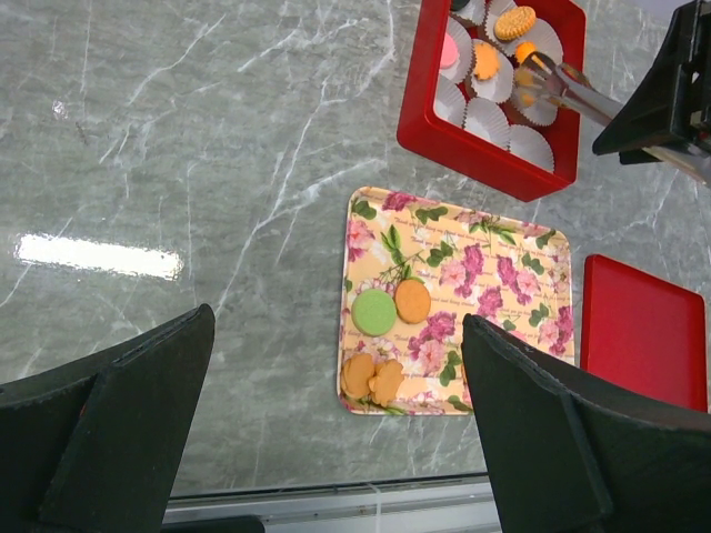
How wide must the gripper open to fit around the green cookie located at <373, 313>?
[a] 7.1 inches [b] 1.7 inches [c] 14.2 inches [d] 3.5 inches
b
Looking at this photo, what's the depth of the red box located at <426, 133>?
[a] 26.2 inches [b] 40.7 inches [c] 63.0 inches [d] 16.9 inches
d
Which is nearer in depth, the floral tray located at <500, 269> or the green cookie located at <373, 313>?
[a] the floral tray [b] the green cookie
b
